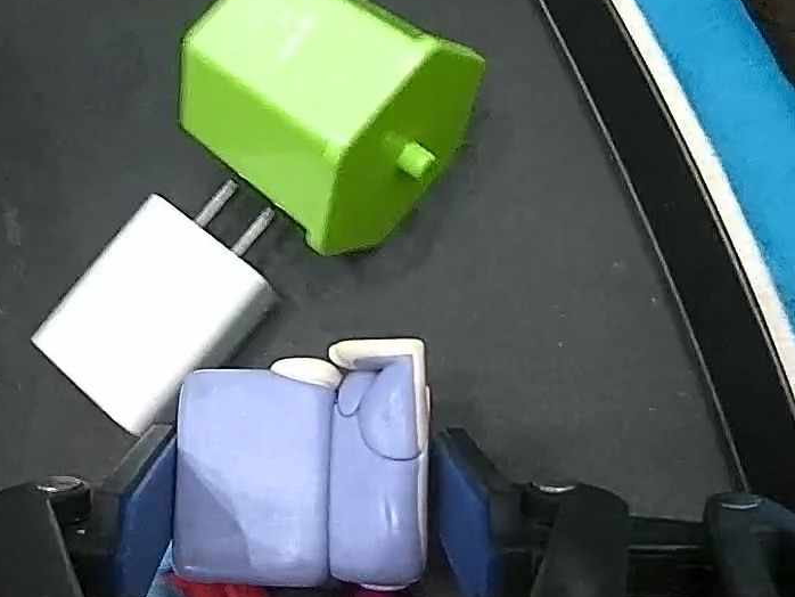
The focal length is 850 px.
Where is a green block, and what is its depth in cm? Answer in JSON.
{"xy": [332, 105], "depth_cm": 16.9}
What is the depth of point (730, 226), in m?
0.165
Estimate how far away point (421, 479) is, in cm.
12.7
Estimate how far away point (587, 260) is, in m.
0.200
